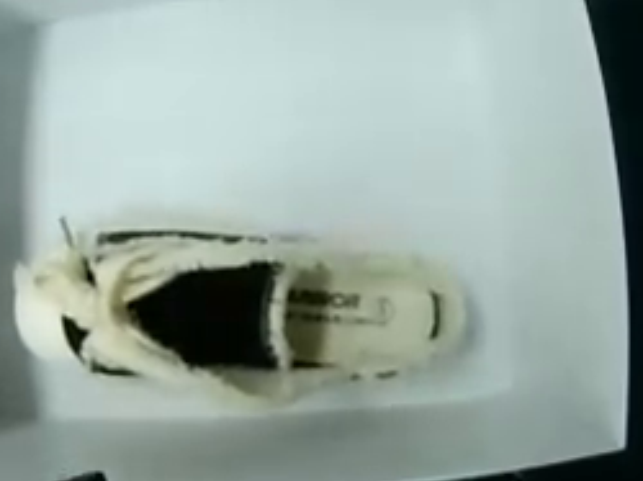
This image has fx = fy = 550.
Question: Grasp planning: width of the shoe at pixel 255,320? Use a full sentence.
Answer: The shoe at pixel 255,320 is approximately 81 millimeters in width.

